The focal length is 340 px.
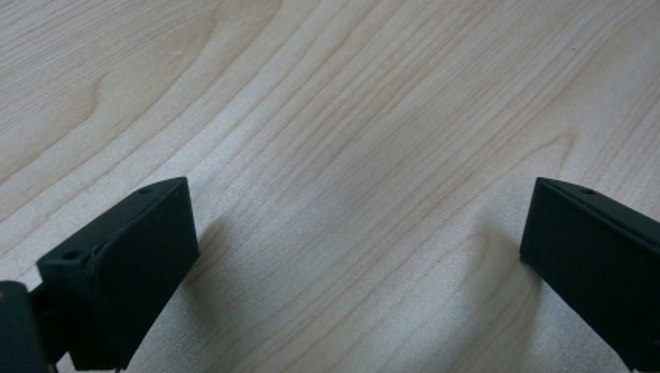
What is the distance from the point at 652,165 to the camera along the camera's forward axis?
10.8 centimetres

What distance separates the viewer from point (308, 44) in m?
0.130

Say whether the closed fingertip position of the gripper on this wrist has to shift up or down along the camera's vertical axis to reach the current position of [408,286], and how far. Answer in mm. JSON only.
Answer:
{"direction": "down", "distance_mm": 20}

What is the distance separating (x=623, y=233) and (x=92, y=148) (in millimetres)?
144

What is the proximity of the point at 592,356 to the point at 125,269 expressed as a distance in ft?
0.365

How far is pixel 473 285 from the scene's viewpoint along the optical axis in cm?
9.3

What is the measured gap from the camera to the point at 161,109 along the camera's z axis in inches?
4.65

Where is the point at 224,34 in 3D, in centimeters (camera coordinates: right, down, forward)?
(-4.1, -6.0, 13.2)

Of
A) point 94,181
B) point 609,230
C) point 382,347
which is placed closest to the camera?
point 609,230

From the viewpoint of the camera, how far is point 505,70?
124mm

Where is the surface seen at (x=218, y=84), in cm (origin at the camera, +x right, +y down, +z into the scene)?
(-4.0, -3.7, 12.2)

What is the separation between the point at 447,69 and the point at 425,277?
3.04 inches

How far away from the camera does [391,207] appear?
0.337ft

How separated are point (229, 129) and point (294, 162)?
2.6 cm

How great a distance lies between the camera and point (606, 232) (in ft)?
0.211

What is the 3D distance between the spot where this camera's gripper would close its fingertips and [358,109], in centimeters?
3.4

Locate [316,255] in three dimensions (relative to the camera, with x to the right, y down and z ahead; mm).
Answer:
(-4, 20, 97)

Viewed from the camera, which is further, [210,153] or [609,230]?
[210,153]

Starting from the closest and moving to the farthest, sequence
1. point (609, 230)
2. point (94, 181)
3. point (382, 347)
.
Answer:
point (609, 230)
point (382, 347)
point (94, 181)

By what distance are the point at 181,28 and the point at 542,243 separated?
0.473 ft

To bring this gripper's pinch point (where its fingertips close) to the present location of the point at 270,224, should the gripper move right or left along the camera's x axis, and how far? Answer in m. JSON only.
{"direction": "left", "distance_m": 0.028}

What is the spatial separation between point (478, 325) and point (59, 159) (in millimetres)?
138

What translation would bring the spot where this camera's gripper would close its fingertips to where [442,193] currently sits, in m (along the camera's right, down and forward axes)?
(0.025, -0.005, -0.009)

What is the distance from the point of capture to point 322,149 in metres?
0.111

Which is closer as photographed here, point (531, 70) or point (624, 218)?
point (624, 218)

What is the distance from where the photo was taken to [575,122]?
0.378 ft
